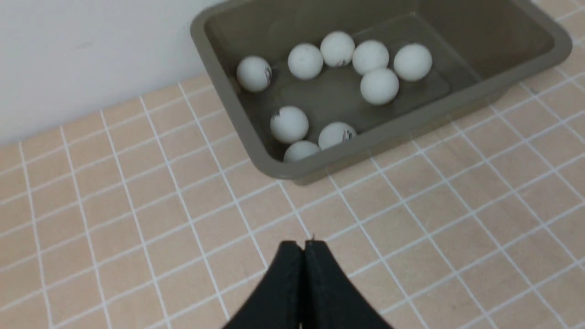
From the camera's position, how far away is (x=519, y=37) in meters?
0.400

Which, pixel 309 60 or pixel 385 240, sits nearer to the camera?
pixel 385 240

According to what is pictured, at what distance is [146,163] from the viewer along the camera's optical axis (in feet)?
1.460

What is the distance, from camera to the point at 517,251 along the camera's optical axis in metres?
0.361

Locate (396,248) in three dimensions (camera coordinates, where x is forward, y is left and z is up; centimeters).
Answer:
(37.2, -9.2, -7.1)

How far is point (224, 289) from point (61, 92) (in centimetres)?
28.5

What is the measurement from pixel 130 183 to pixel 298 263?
375 mm

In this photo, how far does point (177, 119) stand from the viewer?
47.1 centimetres

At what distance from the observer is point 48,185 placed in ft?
1.447

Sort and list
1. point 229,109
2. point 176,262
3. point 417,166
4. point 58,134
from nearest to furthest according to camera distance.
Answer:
1. point 229,109
2. point 176,262
3. point 417,166
4. point 58,134

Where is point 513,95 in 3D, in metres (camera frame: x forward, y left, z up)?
(0.445, -0.235, 0.080)

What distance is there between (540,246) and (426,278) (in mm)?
105

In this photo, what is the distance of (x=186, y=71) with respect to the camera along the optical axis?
0.502 metres

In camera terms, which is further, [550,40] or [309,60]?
[309,60]

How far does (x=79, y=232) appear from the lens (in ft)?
1.342

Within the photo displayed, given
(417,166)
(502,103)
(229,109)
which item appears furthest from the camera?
(502,103)

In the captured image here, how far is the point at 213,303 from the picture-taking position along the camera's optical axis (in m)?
0.362

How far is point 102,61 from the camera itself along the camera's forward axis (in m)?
0.445

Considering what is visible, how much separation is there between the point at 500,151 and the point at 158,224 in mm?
346

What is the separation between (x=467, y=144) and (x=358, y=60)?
14.5cm

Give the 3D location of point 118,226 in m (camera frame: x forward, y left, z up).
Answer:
(0.408, 0.174, -0.056)

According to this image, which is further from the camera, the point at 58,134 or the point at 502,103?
the point at 58,134

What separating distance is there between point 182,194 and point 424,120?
244 millimetres
